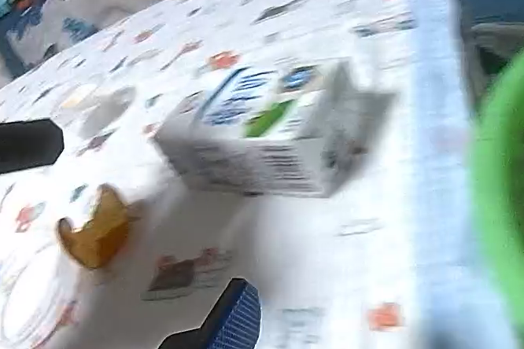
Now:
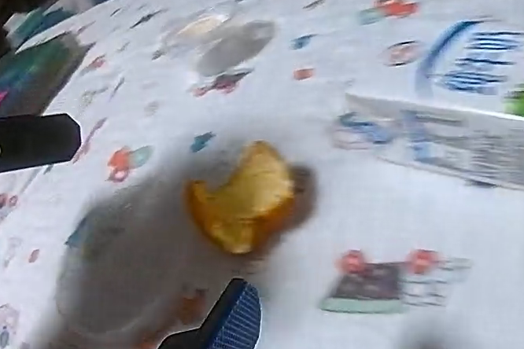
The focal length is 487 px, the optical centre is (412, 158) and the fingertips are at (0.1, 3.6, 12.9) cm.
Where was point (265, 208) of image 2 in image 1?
[106, 235]
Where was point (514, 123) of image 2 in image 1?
[246, 143]
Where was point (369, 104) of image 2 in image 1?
[167, 145]
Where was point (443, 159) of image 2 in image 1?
[223, 179]
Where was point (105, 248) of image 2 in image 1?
[14, 284]
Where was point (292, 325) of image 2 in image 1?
[124, 314]
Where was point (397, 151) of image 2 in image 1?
[195, 178]
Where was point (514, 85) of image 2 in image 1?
[252, 113]
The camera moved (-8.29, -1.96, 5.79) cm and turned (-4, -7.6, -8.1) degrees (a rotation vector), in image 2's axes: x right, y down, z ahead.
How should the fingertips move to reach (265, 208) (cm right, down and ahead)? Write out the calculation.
Same point in image 1: (106, 235)
Lens distortion: too large to triangulate
Depth ≈ 20.8 cm
Right of the camera ≈ -6.6 cm
Down from the camera ≈ 2.2 cm
From the fingertips = (right, down, depth) - fingertips = (-6.6, 2.2, 20.8) - (0.1, 3.6, 12.9) = (-6.7, -1.4, 7.9) cm
Between the fingers? no
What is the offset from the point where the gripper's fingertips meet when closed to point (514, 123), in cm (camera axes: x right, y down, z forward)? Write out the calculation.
Same point in image 1: (246, 143)
Lens distortion: small
Without the rotation = (246, 143) rotated by (4, 7.6, 8.1) degrees = (320, 92)
Disparity in x = 320 - 514 = -194 px
Pixels from centre = 320 - 412 = -92 px
Depth = (focal length · move right - pixels from centre · move ahead) / disparity = (487 · (-8.29) - (-92) · 5.79) / (-194) = (-4037.23 - (-532.68)) / (-194) = -3504.55 / (-194) = 18.1 cm
Right of the camera = (x - centre x) · depth / focal length = (514 - 412) · 18.1 / 487 = 3.8 cm
Down from the camera = (y - centre y) · depth / focal length = (123 - 158) · 18.1 / 487 = -1.3 cm
From the fingertips = (right, down, depth) - fingertips = (3.8, -1.3, 18.1) - (0.1, 3.6, 12.9) = (3.7, -4.9, 5.2) cm
Between the fingers? no
